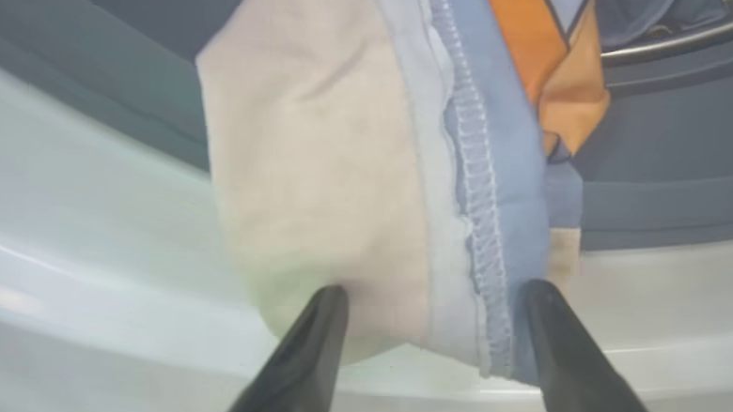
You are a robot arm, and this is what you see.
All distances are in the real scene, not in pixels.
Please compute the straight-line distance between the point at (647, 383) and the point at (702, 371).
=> 2.1 cm
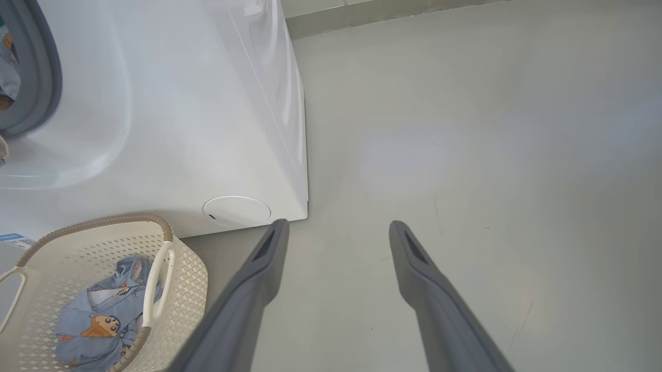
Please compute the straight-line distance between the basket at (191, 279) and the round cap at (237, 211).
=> 11.7 cm
